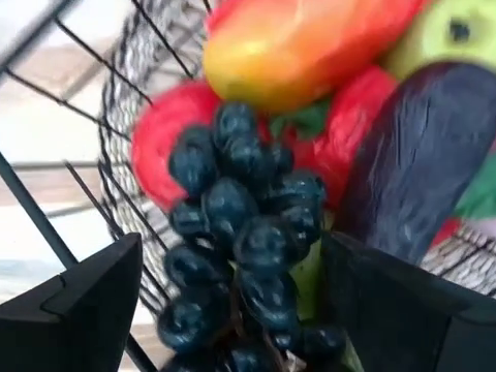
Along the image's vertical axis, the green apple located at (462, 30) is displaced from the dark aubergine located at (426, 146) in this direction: up.
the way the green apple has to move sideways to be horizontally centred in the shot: left.
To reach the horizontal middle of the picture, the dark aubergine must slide left.
